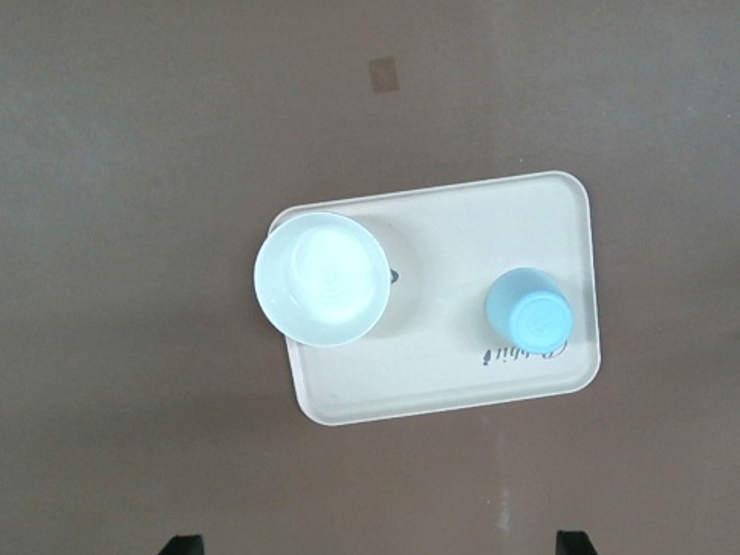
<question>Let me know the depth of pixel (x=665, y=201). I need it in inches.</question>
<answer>21.8 inches</answer>
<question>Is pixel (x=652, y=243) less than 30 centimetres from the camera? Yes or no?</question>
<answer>no</answer>
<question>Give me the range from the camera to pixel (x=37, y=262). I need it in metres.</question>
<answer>0.599 metres</answer>
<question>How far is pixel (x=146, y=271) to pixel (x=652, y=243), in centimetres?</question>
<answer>49.4 centimetres</answer>
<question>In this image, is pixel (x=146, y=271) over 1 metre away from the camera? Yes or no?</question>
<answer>no</answer>
